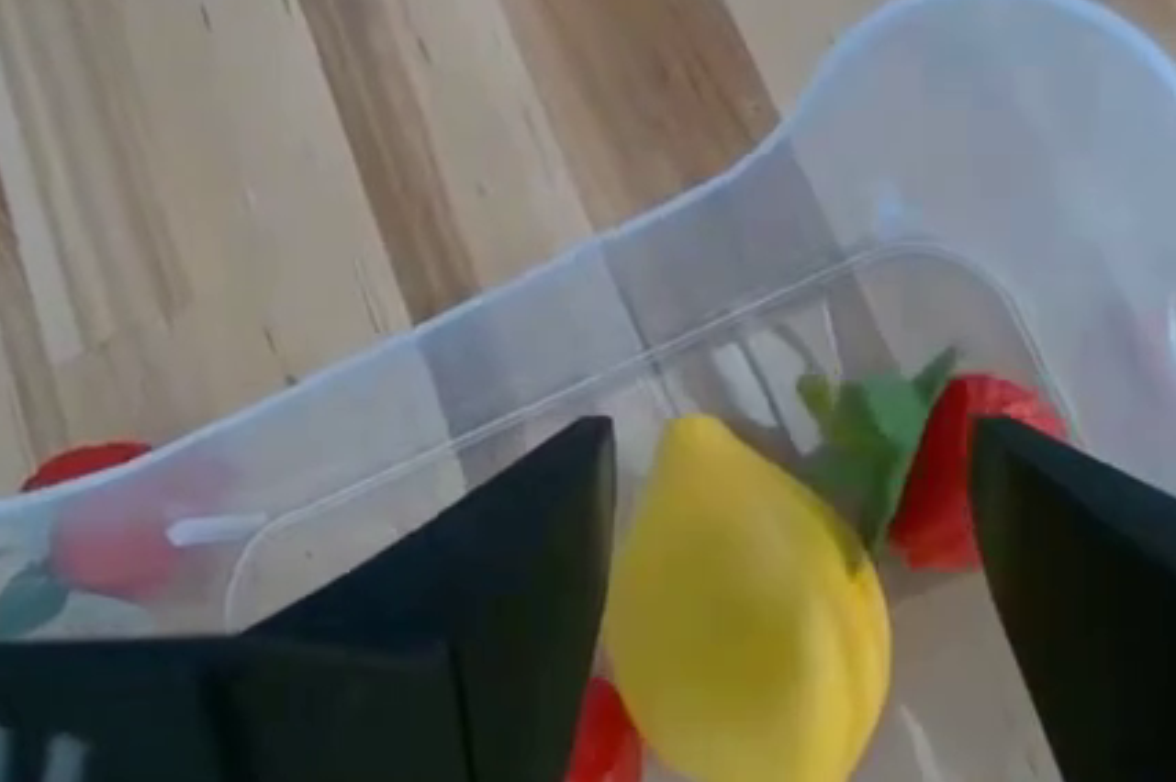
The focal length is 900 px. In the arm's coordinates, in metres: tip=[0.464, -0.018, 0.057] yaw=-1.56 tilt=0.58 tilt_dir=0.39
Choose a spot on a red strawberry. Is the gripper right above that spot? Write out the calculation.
Red strawberry: at (932, 535)
Going straight down, the gripper lands at: (847, 456)
Offset right in the image ≈ 0.014 m
Offset up in the image ≈ -0.012 m
Image right, in the arm's axes = (cos(yaw), sin(yaw)) = (cos(-1.56), sin(-1.56)) = (0.011, -1.000)
Image up, in the arm's axes = (-sin(yaw), cos(yaw)) = (1.000, 0.011)
Move = offset right * image right + offset up * image up = 0.014 * (0.011, -1.000) + (-0.012) * (1.000, 0.011) = (-0.012, -0.014) m
Target = tip + move = (0.464, -0.018) + (-0.012, -0.014) = (0.452, -0.032) m
Length of the move = sqrt((-0.012)^2 + (-0.014)^2) = 0.018 m
Lined up (within 0.02 m)? 0.018 < 0.02, so yes
